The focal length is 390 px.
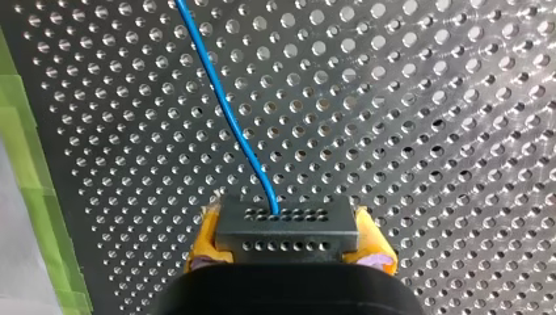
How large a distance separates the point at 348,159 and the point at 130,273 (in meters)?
0.254

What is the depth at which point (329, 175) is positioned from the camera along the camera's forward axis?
0.317m

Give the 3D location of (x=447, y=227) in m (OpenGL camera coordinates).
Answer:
(0.132, -0.047, -0.312)

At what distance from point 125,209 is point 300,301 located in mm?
332

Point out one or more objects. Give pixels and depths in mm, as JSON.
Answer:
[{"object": "black block connector", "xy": [286, 227], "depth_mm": 114}]

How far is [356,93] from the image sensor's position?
0.283 meters

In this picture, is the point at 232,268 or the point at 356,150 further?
the point at 356,150

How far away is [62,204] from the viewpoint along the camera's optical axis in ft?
1.255

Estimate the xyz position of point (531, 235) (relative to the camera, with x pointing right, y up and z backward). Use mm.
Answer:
(193, -51, -303)

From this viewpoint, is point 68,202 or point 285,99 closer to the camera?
point 285,99

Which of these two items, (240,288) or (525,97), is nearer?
(240,288)

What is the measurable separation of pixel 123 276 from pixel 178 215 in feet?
0.348

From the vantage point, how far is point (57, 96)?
0.335m

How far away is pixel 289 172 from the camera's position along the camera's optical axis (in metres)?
0.319

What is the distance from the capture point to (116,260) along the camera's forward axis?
1.310 ft

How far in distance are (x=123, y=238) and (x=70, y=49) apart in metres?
0.179

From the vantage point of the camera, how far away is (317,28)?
26.9 cm

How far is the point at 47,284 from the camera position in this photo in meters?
0.438
